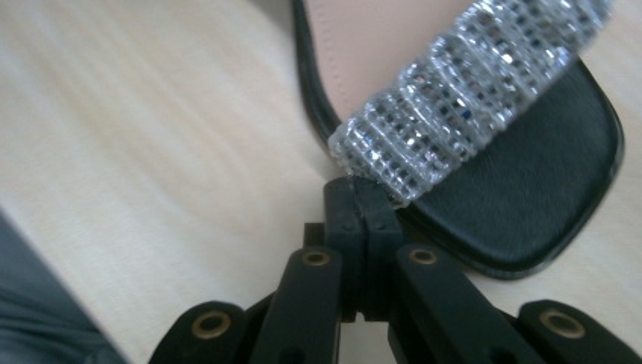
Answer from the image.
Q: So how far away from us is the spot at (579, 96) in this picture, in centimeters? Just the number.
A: 12.1
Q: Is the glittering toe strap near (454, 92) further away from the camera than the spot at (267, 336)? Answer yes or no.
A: Yes
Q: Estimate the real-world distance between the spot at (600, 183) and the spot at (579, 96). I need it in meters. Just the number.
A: 0.033
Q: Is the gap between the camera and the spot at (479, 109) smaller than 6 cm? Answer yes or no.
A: No
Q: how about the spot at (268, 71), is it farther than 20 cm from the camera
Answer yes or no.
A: No
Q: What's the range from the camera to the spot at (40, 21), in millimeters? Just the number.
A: 130
